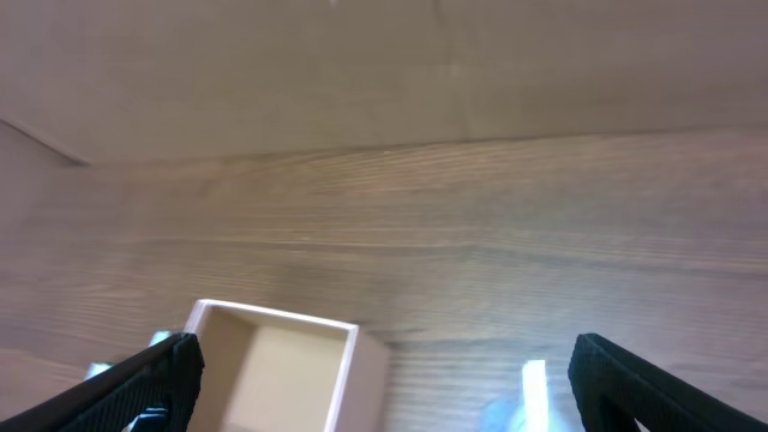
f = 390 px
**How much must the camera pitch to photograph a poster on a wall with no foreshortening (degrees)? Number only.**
54

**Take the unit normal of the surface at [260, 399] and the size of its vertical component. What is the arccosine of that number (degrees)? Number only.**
0

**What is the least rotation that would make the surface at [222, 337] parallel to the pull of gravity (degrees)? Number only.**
2

